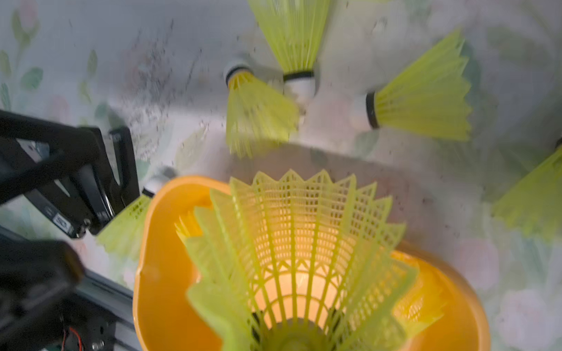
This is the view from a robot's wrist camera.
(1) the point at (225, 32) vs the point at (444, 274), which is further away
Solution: The point at (225, 32)
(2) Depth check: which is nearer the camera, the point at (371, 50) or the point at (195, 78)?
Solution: The point at (371, 50)
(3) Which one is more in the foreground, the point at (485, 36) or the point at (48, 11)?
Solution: The point at (485, 36)
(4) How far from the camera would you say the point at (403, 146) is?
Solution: Approximately 7.6 inches
